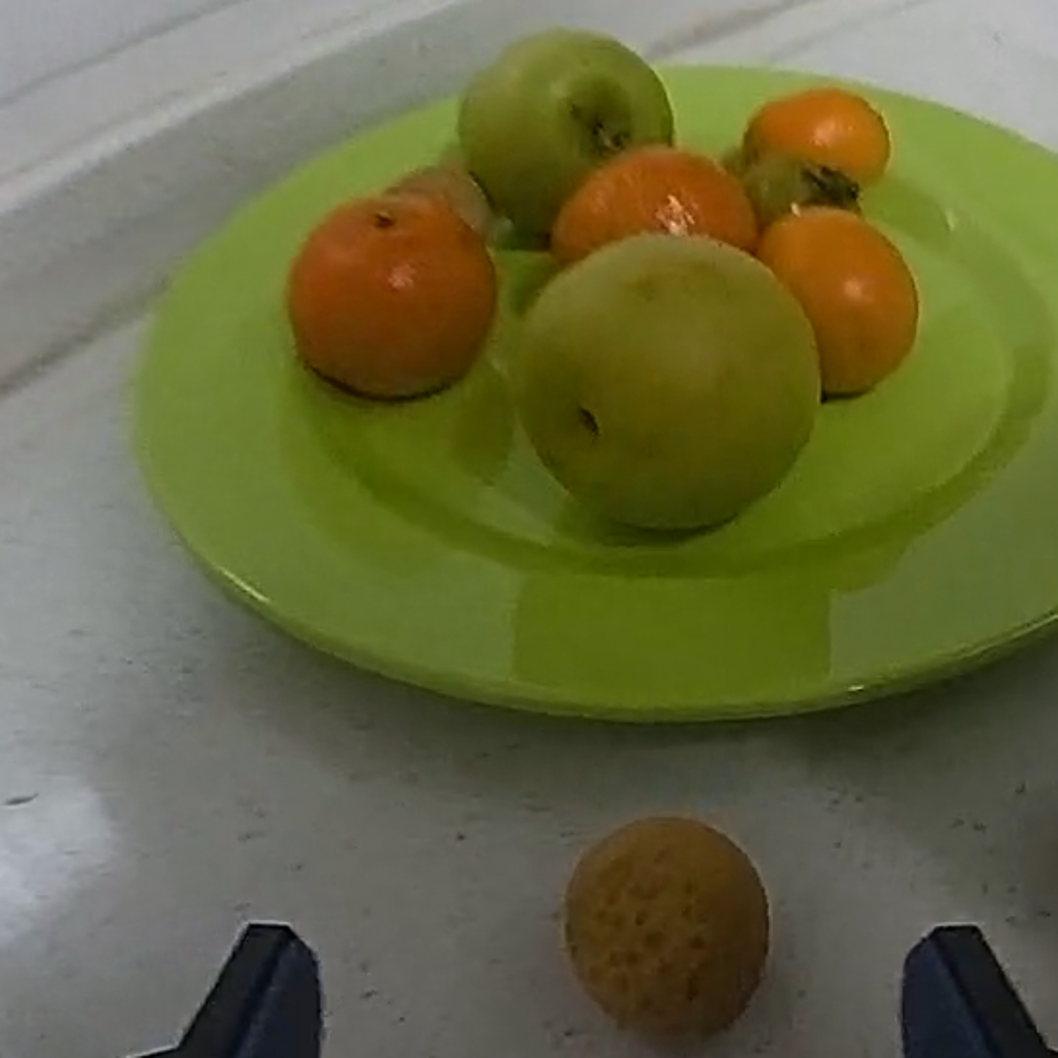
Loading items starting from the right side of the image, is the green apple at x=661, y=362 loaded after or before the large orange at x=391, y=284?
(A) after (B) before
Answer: B
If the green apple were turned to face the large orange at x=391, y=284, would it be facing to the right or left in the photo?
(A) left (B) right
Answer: A
